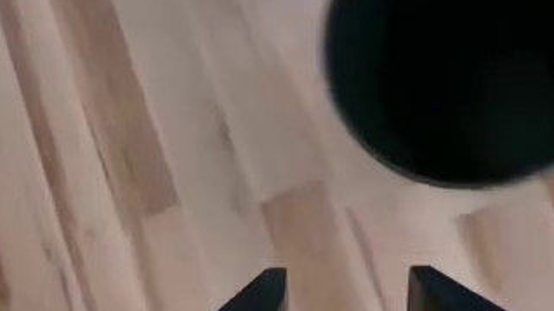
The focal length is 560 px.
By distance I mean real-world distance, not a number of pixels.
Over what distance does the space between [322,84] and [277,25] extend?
4.2 cm

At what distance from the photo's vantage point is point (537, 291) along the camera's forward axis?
23.9 centimetres

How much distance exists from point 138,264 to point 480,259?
0.622ft

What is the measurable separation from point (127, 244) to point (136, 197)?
1.10 inches

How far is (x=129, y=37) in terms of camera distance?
342 millimetres

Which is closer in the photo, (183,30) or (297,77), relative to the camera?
(297,77)

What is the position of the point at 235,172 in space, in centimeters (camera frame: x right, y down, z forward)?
(-2.2, 1.0, 30.4)

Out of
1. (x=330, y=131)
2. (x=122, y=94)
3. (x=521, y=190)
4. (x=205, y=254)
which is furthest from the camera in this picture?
(x=122, y=94)

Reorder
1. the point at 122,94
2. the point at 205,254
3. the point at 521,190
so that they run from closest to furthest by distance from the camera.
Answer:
the point at 521,190 < the point at 205,254 < the point at 122,94

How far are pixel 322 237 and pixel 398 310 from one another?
2.03 inches

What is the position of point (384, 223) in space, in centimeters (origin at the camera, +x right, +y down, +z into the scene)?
(5.2, 3.3, 26.9)

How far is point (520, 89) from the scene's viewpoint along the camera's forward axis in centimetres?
24.5

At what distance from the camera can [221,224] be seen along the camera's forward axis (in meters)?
0.306

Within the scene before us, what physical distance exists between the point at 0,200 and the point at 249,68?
196 millimetres

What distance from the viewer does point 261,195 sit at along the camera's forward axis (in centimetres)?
29.7

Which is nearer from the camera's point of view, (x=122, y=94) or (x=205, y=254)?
(x=205, y=254)

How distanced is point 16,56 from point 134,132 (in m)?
0.111

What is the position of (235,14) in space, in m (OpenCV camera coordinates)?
(-0.022, -0.076, 0.312)

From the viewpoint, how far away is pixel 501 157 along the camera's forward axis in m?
0.246

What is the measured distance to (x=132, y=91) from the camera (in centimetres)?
33.7

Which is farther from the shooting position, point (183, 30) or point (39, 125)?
point (39, 125)

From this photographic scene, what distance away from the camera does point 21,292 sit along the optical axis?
0.362m

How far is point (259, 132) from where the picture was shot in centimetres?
30.0
